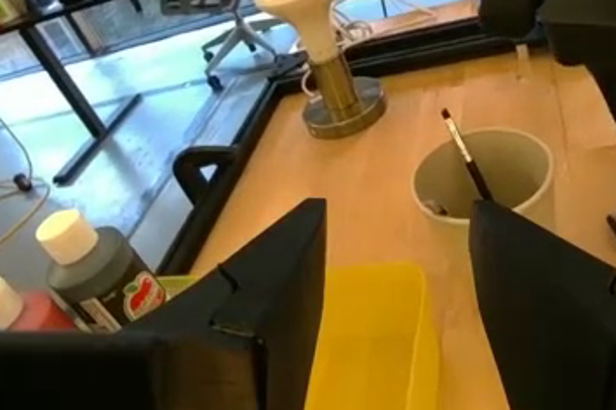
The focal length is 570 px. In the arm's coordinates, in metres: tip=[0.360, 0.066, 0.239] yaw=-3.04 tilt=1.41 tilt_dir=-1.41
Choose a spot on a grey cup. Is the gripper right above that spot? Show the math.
Grey cup: at (517, 167)
Spot straight below the gripper: below the image
Error right in the image ≈ 0.053 m
Error up in the image ≈ 0.208 m
Image right, in the arm's axes = (cos(yaw), sin(yaw)) = (cos(-3.04), sin(-3.04)) = (-0.995, -0.101)
Image up, in the arm's axes = (-sin(yaw), cos(yaw)) = (0.101, -0.995)
Move = error right * image right + error up * image up = 0.053 * (-0.995, -0.101) + 0.208 * (0.101, -0.995) = (-0.032, -0.212) m
New position = tip + move = (0.360, 0.066) + (-0.032, -0.212) = (0.328, -0.146) m
Distance to move = sqrt((-0.032)^2 + (-0.212)^2) = 0.214 m
Lined up (within 0.02 m)? 0.214 >= 0.02, so no
